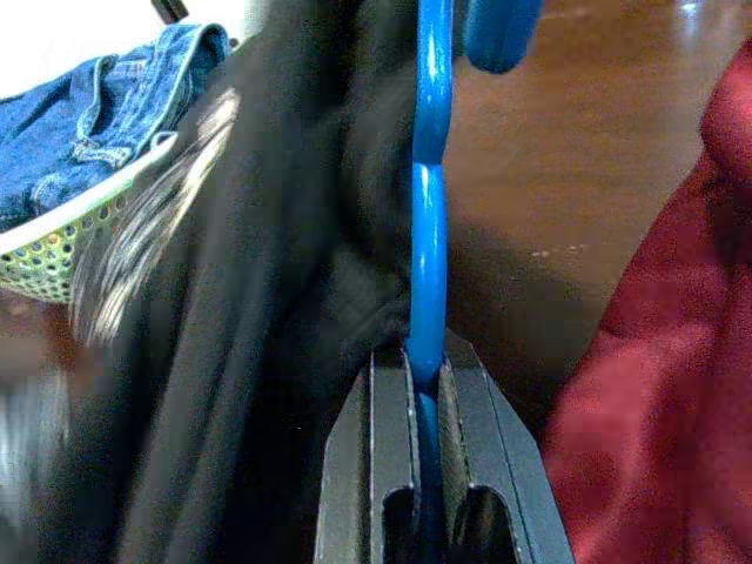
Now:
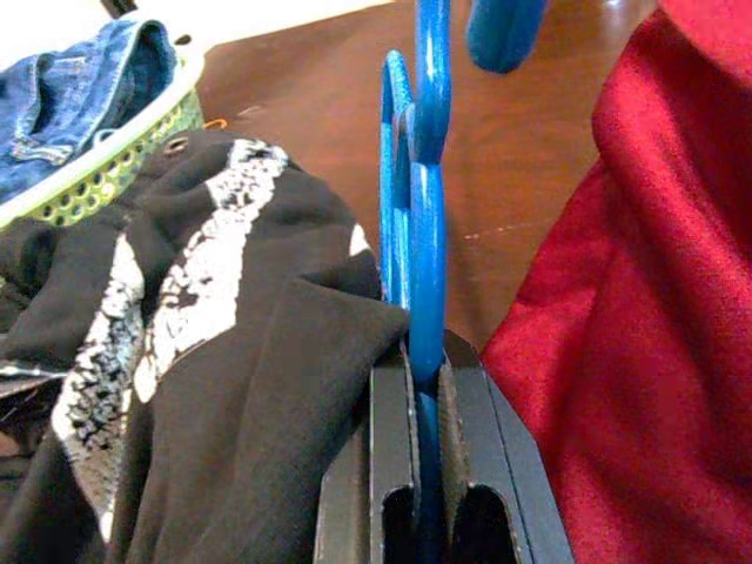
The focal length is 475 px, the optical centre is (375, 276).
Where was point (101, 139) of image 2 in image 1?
[159, 141]
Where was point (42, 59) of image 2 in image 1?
[105, 61]
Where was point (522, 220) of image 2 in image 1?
[596, 237]
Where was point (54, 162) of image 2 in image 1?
[113, 164]
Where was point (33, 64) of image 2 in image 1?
[95, 66]
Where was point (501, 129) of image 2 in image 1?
[568, 140]
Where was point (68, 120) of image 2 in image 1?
[127, 122]
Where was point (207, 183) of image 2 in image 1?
hidden
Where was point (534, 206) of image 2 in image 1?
[609, 223]
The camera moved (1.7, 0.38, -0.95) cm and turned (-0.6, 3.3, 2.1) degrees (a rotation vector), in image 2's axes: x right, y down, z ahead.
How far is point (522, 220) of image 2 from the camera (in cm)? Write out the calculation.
Match in image 1: (596, 237)
Lens distortion: small
Without the rotation = (596, 237) rotated by (0.6, -3.3, -2.1) degrees = (562, 226)
Parallax in x = 562 - 522 = 40 px
Pixels from centre = 562 - 375 = 187 px
Depth = (focal length * move right - pixels from centre * move ahead) / parallax = (475 * 1.7 - 187 * (-0.95)) / 40 = (807.5 - (-177.65)) / 40 = 985.15 / 40 = 24.6 cm
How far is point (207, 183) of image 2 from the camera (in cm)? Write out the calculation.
Match in image 1: hidden, so can't triangulate
Depth by eye: about 16.1 cm
